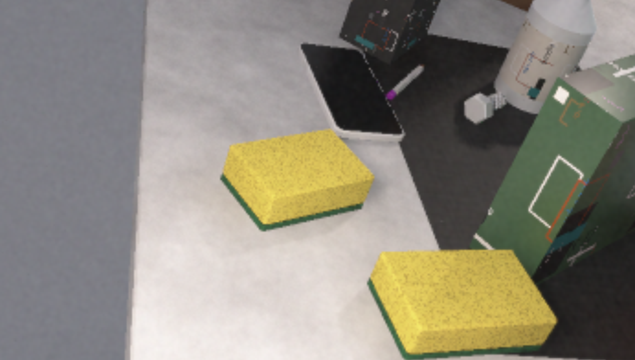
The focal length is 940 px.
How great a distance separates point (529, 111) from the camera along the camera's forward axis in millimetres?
960

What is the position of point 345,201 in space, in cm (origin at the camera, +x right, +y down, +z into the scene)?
(2.2, 1.6, 72.9)

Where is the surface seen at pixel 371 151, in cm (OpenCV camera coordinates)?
(4.7, -2.5, 82.1)

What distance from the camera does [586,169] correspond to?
25.85 inches

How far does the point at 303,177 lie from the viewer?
27.66 inches

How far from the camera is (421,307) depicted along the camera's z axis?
62.8cm

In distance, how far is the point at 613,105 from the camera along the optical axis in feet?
2.119

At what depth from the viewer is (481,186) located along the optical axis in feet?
2.712

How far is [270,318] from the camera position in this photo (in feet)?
2.059

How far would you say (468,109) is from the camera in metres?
0.908

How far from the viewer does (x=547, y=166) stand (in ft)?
2.227
